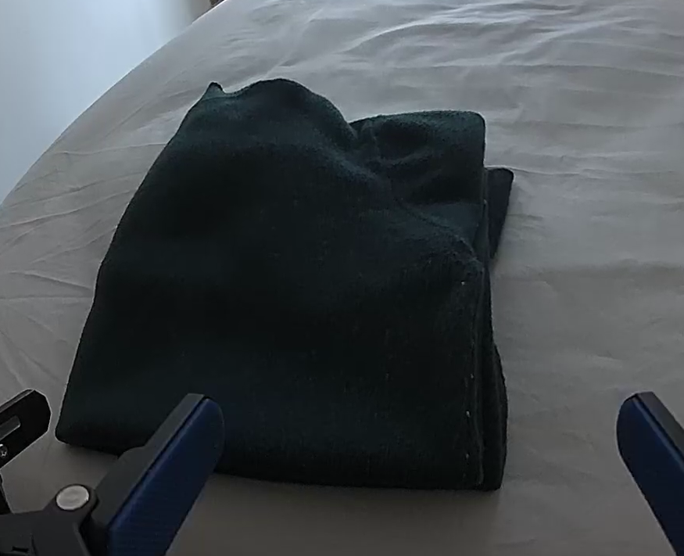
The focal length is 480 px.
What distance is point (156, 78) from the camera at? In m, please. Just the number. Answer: 0.586
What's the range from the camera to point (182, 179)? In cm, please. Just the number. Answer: 29.3
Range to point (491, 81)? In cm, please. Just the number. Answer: 43.6
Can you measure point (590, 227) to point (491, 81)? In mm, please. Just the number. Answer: 237
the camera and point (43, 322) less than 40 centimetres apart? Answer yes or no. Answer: Yes.
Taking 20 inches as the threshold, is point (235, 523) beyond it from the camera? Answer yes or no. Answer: No.
